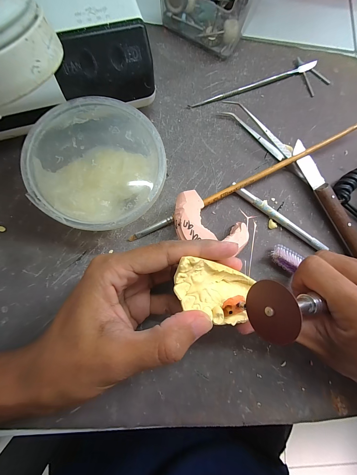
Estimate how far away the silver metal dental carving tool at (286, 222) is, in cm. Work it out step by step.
Edges: (240, 189), (322, 249)
Actual size across the line of sight ≈ 10.3 cm
Size in the image = √((322 - 240)² + (249 - 189)²) = 102 px
Focal length ≈ 210 px
Distance from the camera = focal length × actual size / size in the image = 210 × 10.3 / 102 = 21.2 cm
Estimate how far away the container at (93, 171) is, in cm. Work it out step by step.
Edges: (20, 163), (166, 163)
Actual size across the line of sight ≈ 12.4 cm
Size in the image = 166 - 20 = 146 px
Distance from the camera = focal length × actual size / size in the image = 210 × 12.4 / 146 = 17.8 cm
